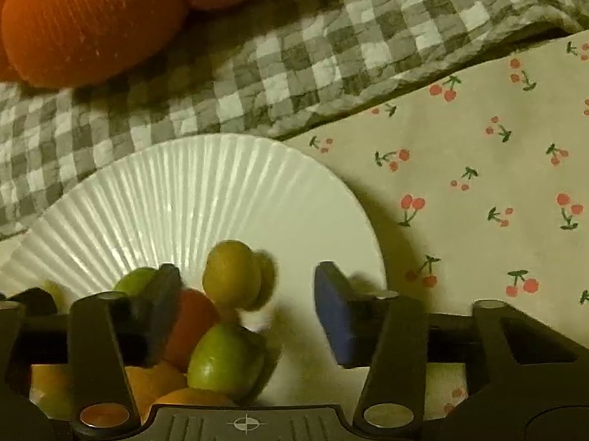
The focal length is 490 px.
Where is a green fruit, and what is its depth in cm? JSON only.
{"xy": [227, 361], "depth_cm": 16.7}
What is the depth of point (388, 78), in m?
0.25
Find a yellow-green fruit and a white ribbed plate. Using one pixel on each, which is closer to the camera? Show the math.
Yellow-green fruit: at (231, 272), depth ~ 20.7 cm
White ribbed plate: at (173, 200), depth ~ 25.1 cm
Depths: 20.7 < 25.1
Closer: yellow-green fruit
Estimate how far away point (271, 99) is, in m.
0.28
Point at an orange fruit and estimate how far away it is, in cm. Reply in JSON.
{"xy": [198, 314], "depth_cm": 19.4}
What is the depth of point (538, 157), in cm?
20.1
